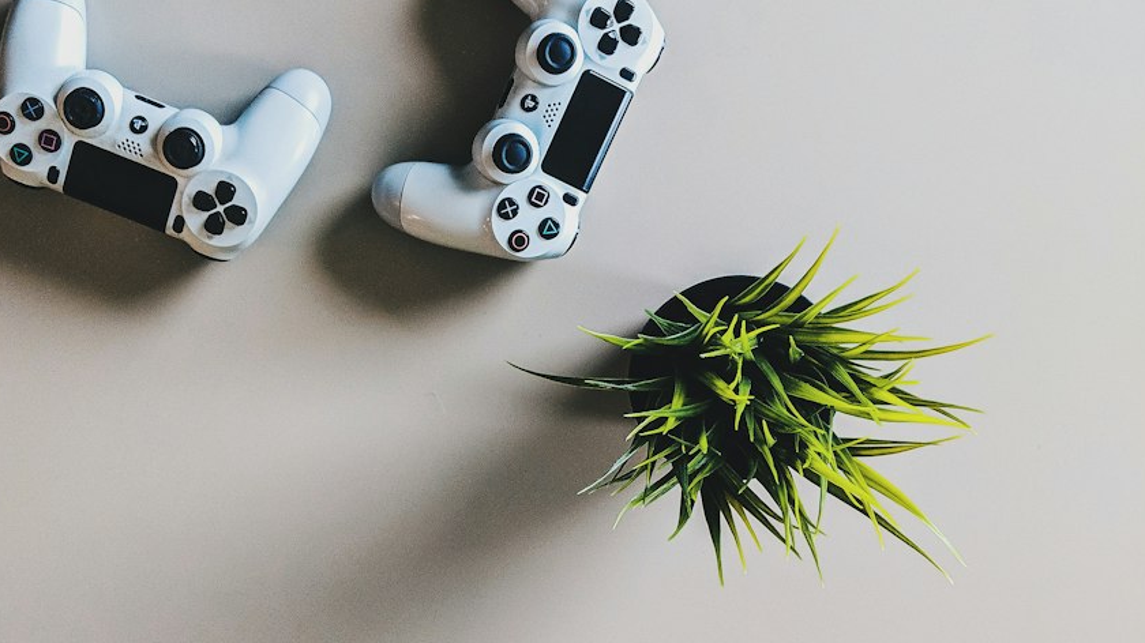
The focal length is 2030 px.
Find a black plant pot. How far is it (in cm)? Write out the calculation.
Pixel: (665, 361)
Edge pixels: (689, 288), (743, 484)
Size in pixels = √((743 - 689)² + (484 - 288)²) = 203 px
True size ≈ 9.8 cm
Depth = focal length × true size / size in pixels = 2030 × 9.8 / 203 = 98.0 cm
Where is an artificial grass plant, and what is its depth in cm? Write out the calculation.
Pixel: (770, 409)
Edge pixels: (539, 372), (975, 409)
Size in pixels = √((975 - 539)² + (409 - 372)²) = 438 px
True size ≈ 20.1 cm
Depth = focal length × true size / size in pixels = 2030 × 20.1 / 438 = 93.2 cm
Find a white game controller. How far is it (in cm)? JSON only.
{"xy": [143, 131], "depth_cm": 95.8}
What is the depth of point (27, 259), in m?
0.99
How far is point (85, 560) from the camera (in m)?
1.00
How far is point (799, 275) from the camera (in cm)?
100.8
